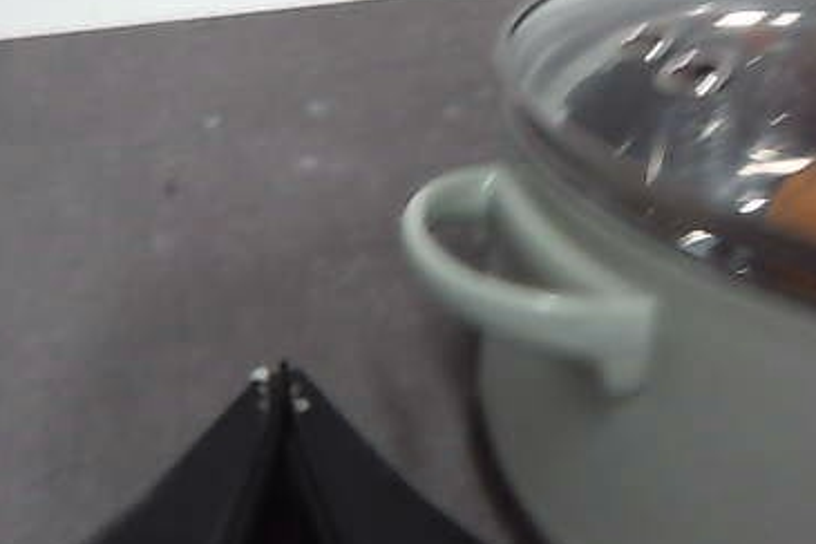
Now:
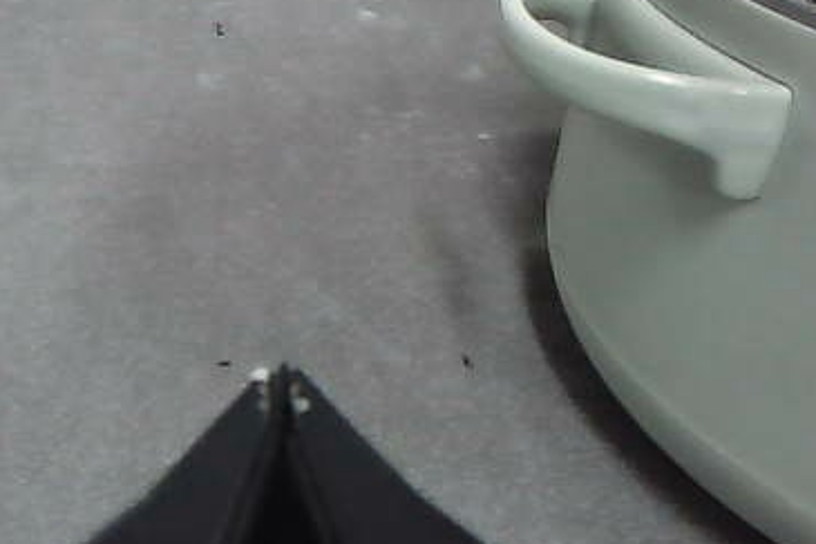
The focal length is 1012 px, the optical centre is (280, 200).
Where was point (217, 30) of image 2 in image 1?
[168, 189]
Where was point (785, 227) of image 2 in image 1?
[666, 415]
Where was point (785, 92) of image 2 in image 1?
[650, 301]
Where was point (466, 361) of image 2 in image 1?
hidden
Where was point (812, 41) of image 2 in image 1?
[663, 261]
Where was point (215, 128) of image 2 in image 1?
[171, 294]
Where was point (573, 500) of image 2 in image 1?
out of view
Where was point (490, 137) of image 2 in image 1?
hidden
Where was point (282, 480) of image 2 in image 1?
on the gripper
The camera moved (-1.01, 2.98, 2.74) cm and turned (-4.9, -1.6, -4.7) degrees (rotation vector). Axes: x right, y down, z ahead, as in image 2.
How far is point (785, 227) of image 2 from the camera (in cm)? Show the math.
Same point in image 1: (666, 415)
Lens distortion: small
Without the rotation = (666, 415) rotated by (4.9, 1.6, 4.7) degrees = (677, 360)
Parallax in y = 360 - 227 = 133 px
Pixels from centre = 360 - 200 = 160 px
Depth = (focal length · move down - pixels from centre · move ahead) / parallax = (1012 · 2.98 - 160 · 2.74) / 133 = (3015.76 - 438.4) / 133 = 2577.36 / 133 = 19.4 cm
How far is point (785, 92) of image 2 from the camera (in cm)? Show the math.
Same point in image 1: (650, 301)
Lens distortion: small
Without the rotation = (650, 301) rotated by (4.9, 1.6, 4.7) degrees = (674, 246)
Parallax in y = 246 - 92 = 154 px
Pixels from centre = 246 - 200 = 46 px
Depth = (focal length · move down - pixels from centre · move ahead) / parallax = (1012 · 2.98 - 46 · 2.74) / 154 = (3015.76 - 126.04) / 154 = 2889.72 / 154 = 18.8 cm
